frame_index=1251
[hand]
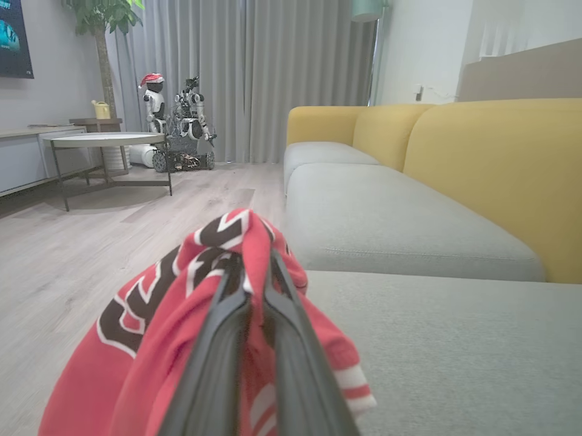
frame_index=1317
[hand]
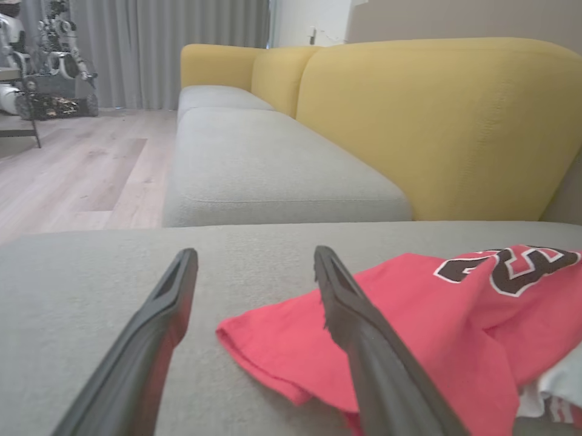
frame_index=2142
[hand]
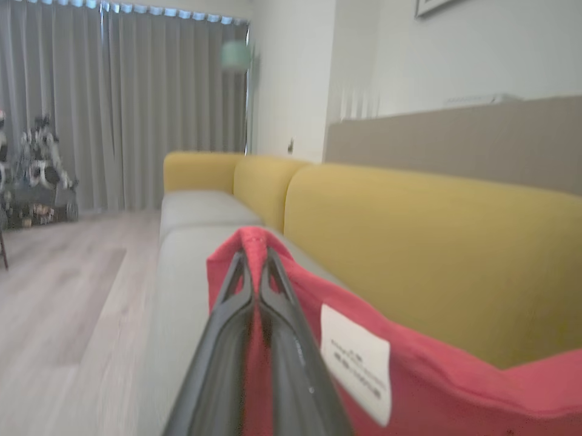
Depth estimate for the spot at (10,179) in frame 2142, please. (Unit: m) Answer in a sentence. The spot at (10,179) in frame 2142 appears at a camera distance of 2.44 meters.
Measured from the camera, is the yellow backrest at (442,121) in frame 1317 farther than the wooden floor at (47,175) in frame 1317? no
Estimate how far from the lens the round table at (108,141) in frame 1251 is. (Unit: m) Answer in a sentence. In camera coordinates, the round table at (108,141) in frame 1251 has a depth of 1.74 meters.
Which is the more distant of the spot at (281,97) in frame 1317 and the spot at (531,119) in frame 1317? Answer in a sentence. Of the spot at (281,97) in frame 1317 and the spot at (531,119) in frame 1317, the one farther from the camera is the spot at (281,97) in frame 1317.
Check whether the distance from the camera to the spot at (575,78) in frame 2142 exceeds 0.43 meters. yes
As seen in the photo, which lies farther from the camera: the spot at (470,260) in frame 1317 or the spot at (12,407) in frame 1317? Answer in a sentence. Of the spot at (470,260) in frame 1317 and the spot at (12,407) in frame 1317, the one sitting further away is the spot at (470,260) in frame 1317.
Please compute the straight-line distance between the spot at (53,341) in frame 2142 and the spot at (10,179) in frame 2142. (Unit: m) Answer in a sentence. In the real scene, the spot at (53,341) in frame 2142 and the spot at (10,179) in frame 2142 are separated by 2.42 meters, point to point.
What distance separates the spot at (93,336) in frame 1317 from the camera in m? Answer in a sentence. The spot at (93,336) in frame 1317 has a depth from the camera of 0.22 meters.
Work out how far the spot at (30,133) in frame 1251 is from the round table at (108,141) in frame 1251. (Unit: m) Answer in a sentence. The direct distance between the spot at (30,133) in frame 1251 and the round table at (108,141) in frame 1251 works out to 0.63 meters.
